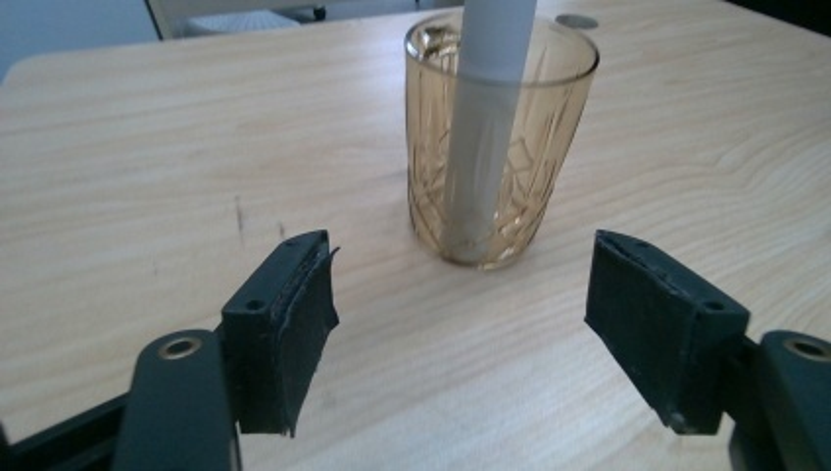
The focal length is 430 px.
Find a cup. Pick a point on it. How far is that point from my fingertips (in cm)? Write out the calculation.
Where the fingertips would meet: pixel (452, 263), depth ≈ 11.4 cm
Cup: pixel (475, 216), depth ≈ 19.9 cm
Ahead = object depth - fingertip depth = 19.9 - 11.4 = 8.5 cm
Right of the fingertips ≈ 1.8 cm
Down from the fingertips ≈ -1.6 cm
Straight-line distance = √(ahead² + right² + down²) = √(8.5² + 1.8² + (-1.6)²) = 8.8 cm
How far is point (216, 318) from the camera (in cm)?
19.3
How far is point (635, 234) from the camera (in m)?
0.242
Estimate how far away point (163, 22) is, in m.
1.106
